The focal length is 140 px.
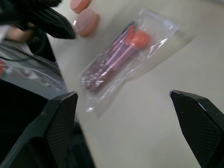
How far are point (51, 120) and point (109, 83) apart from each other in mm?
147

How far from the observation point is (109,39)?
0.794ft

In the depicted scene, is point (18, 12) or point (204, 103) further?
point (18, 12)

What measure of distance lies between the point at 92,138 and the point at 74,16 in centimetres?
31.7

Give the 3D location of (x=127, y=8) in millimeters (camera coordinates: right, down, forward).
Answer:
(24, -131, 243)

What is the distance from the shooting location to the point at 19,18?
193 millimetres

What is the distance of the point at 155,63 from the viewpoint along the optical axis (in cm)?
17.1

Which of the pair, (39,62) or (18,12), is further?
(39,62)

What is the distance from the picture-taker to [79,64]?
0.890 ft

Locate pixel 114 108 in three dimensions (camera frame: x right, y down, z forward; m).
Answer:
(0.003, 0.035, 0.185)

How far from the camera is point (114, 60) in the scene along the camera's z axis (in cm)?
21.4

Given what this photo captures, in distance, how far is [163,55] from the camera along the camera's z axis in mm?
168

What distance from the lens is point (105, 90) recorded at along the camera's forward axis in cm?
20.5

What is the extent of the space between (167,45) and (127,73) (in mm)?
61

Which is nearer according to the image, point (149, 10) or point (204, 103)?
point (204, 103)

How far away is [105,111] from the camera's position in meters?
0.19

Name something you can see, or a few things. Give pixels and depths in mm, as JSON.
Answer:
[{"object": "bag", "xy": [119, 56], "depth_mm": 211}]
